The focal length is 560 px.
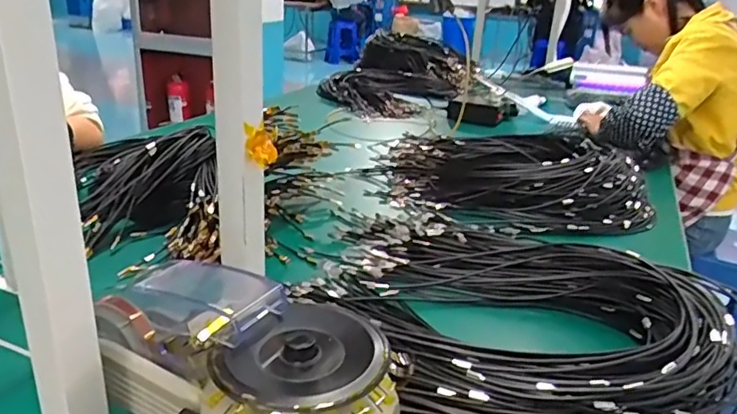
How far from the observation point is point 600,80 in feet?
6.962

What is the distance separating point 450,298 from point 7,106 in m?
0.552

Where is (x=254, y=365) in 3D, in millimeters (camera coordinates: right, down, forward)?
(-74, 102, 362)

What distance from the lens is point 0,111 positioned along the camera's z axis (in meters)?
0.305

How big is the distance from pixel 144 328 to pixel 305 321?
5.74 inches

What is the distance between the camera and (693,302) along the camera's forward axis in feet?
1.946

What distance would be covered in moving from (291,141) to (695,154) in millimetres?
1061

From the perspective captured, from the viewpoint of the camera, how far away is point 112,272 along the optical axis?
748 millimetres

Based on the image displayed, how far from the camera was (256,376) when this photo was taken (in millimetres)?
351

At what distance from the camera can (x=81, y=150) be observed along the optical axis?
3.881ft

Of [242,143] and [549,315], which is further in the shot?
[549,315]

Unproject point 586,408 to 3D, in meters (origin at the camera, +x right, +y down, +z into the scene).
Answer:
(0.186, 0.173, 0.481)

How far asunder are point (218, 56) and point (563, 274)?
510 mm

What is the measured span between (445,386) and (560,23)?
2.304 meters

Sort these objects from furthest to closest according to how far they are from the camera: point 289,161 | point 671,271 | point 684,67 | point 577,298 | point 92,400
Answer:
point 684,67 > point 289,161 > point 577,298 > point 671,271 > point 92,400

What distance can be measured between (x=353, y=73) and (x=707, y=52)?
52.34 inches

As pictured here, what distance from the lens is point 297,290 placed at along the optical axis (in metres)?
0.667

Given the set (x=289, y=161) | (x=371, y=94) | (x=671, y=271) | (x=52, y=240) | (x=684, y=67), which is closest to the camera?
(x=52, y=240)

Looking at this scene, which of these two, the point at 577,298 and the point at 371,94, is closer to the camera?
the point at 577,298

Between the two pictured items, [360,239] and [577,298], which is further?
[360,239]

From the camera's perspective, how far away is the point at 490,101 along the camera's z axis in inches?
71.34

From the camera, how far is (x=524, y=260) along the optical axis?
0.762 m

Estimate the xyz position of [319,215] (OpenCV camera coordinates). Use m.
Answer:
(-0.086, 0.015, 0.981)
